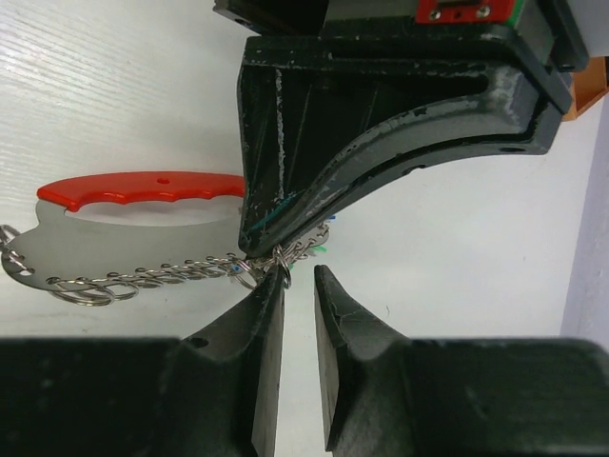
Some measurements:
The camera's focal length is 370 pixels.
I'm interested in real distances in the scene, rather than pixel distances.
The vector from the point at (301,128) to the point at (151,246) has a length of 12.1cm.
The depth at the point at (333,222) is 29.3cm.
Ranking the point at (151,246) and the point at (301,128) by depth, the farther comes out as the point at (151,246).
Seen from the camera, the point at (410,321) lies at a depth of 35.8cm.
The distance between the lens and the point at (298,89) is 12.9cm.
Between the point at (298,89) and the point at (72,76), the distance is 13.5cm.
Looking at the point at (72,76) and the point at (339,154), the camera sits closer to the point at (339,154).
